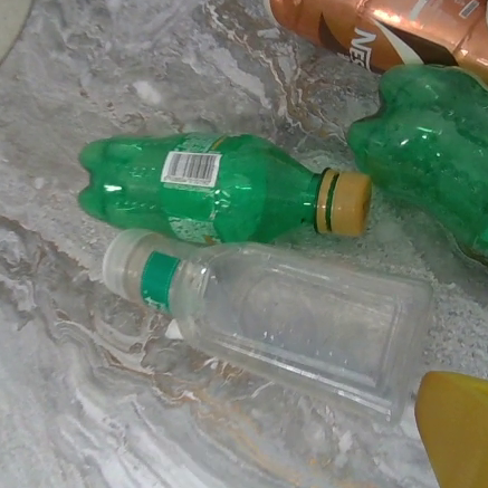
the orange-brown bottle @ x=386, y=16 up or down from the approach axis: up
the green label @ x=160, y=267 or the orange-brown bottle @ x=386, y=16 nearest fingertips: green label
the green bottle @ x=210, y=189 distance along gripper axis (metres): 0.127
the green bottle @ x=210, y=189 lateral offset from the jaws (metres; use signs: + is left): -0.005
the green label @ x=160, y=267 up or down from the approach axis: down
